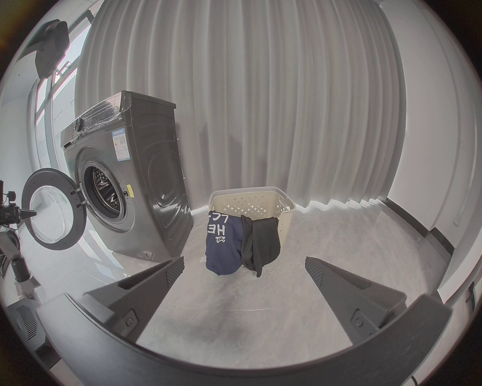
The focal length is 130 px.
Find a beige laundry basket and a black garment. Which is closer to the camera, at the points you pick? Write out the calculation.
Beige laundry basket: pixel (266, 201), depth ≈ 76.9 cm
Black garment: pixel (260, 245), depth ≈ 50.7 cm
Depths: 50.7 < 76.9
Answer: black garment
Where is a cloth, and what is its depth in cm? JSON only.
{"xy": [225, 229], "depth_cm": 45.7}
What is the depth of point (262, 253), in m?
0.521
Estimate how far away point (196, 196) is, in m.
1.080
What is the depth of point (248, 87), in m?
0.694
